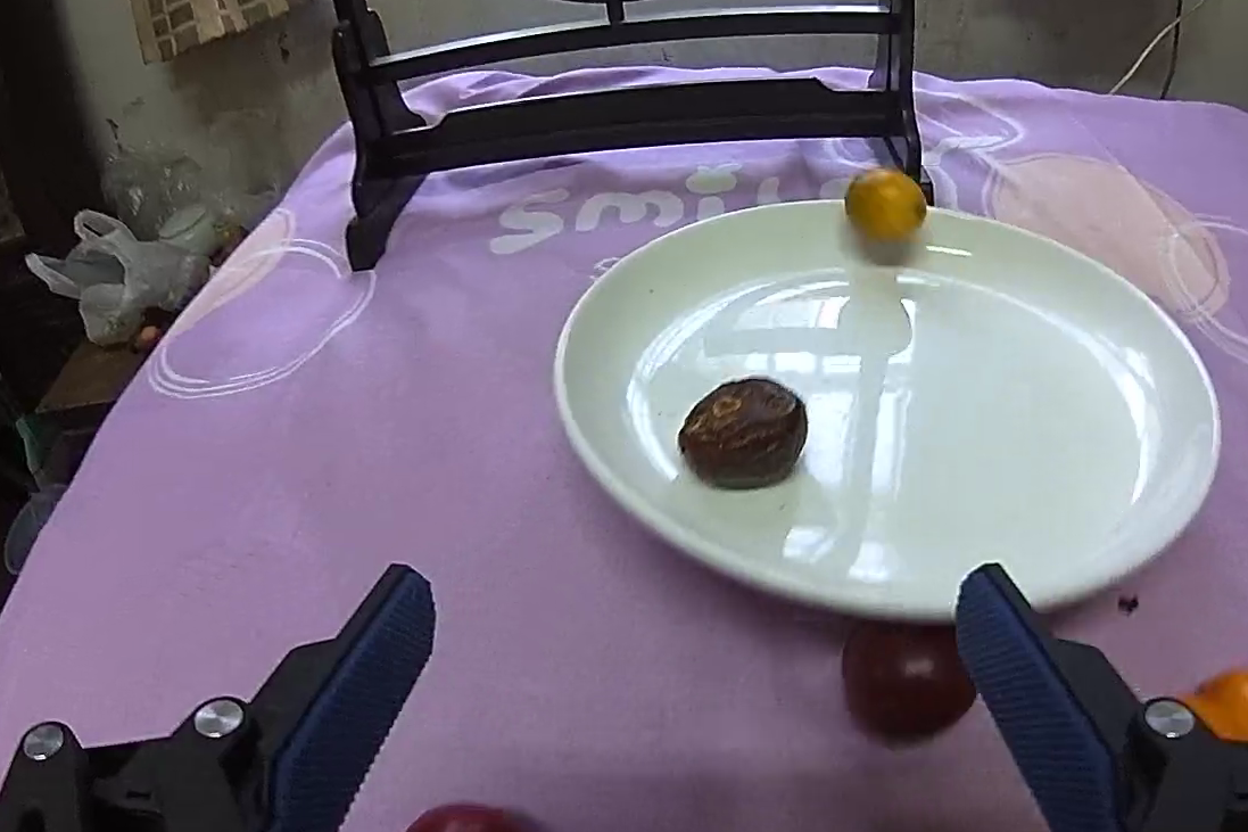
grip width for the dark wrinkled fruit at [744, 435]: 4.1 centimeters.
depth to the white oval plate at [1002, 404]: 27.2 centimeters.
